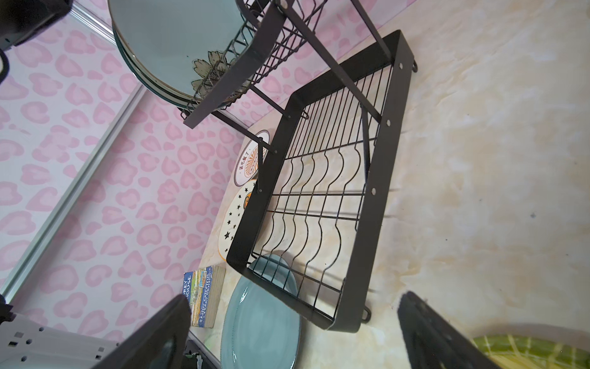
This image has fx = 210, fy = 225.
Where along the depth axis is the spot at (217, 217), counting from the camera?
That's 77.0 cm.
whether the spot at (117, 108) is farther from the viewer than the spot at (425, 277)
yes
Estimate how far the spot at (490, 117) lies from the spot at (117, 108) in the physical scene.
It's about 95.4 cm.
Okay, the spot at (538, 35) versus the spot at (161, 238): which one's closer to the camera?
Looks like the spot at (538, 35).
